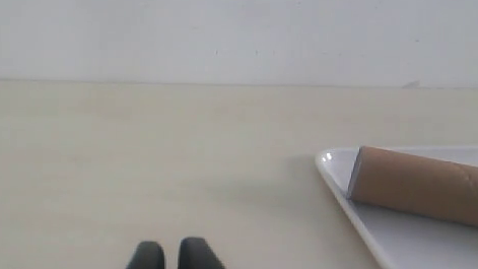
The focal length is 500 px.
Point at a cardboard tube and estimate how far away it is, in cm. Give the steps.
Location: (441, 190)
Opposite edges: (421, 214), (432, 159)
Apparent span = sqrt((432 - 421)^2 + (214 - 159)^2) = 56 px
Actual span: about 4.7 cm
Depth = focal length * actual span / apparent span = 500 * 4.7 / 56 = 42.0 cm
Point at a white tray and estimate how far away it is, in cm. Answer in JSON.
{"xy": [428, 254], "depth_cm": 39.5}
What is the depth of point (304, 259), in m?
0.39
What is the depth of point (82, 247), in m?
0.39
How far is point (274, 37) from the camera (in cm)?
65.4
